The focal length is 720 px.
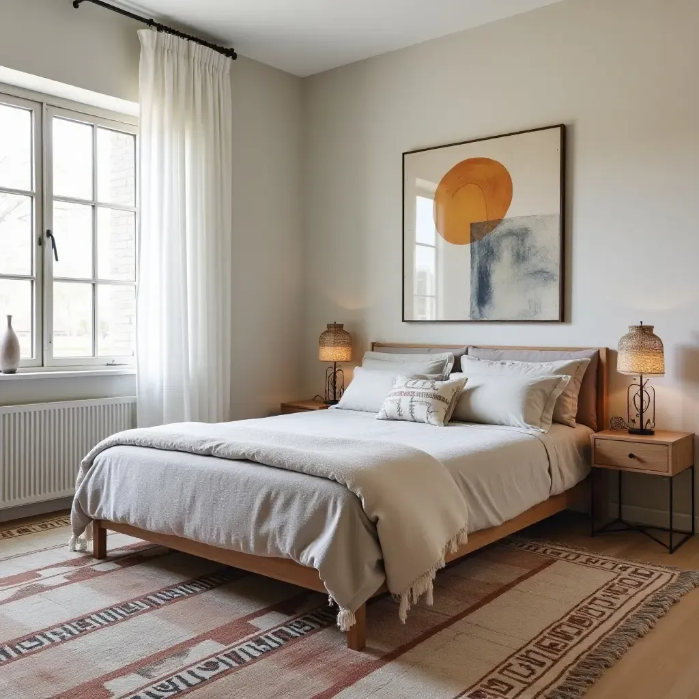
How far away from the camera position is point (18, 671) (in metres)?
2.17

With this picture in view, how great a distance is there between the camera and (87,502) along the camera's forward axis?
3.19 meters

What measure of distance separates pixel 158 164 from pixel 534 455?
2.73 m

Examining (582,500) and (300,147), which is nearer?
(582,500)

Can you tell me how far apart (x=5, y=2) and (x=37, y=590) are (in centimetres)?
288

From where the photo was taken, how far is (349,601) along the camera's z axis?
2.29 meters

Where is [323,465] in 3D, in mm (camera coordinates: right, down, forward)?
(-88, 398, 2469)

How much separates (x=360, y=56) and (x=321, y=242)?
1313mm

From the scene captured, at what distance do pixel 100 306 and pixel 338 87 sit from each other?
2.31 meters

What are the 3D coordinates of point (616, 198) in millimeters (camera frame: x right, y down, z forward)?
(1459, -822, 3914)

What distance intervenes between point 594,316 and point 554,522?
1.16 metres

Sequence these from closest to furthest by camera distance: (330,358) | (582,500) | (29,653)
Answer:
1. (29,653)
2. (582,500)
3. (330,358)

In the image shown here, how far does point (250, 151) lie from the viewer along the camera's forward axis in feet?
16.4

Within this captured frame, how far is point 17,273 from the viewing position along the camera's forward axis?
4.00 meters

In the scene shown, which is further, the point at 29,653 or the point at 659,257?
the point at 659,257

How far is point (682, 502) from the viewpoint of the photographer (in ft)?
12.3

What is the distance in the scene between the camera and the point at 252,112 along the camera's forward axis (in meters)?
5.00

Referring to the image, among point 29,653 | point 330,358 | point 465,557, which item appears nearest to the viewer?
point 29,653

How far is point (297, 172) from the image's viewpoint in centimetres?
538

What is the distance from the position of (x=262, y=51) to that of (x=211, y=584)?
3.54m

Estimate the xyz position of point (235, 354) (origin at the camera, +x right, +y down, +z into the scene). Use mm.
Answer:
(-784, 35, 4918)

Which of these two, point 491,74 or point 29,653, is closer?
point 29,653

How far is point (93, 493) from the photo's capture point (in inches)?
125
